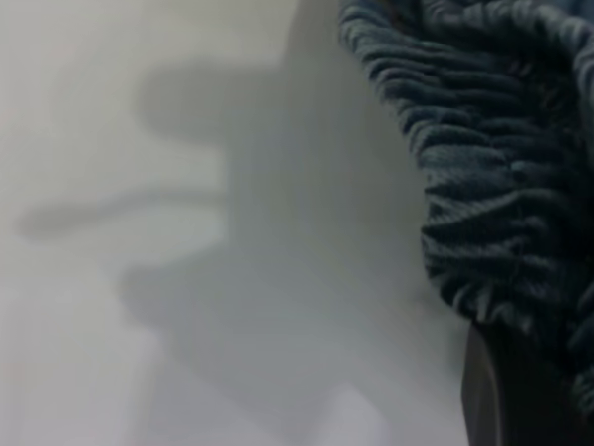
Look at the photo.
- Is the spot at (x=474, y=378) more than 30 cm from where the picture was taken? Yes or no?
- no
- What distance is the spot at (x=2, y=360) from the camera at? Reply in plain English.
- Close to 21.1 cm.
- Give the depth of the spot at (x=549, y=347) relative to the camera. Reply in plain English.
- The camera is 11.4 cm from the spot at (x=549, y=347).
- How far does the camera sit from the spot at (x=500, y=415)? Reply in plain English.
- It's about 9.3 cm away.
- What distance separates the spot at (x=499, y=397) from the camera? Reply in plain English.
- 9.7 cm from the camera.
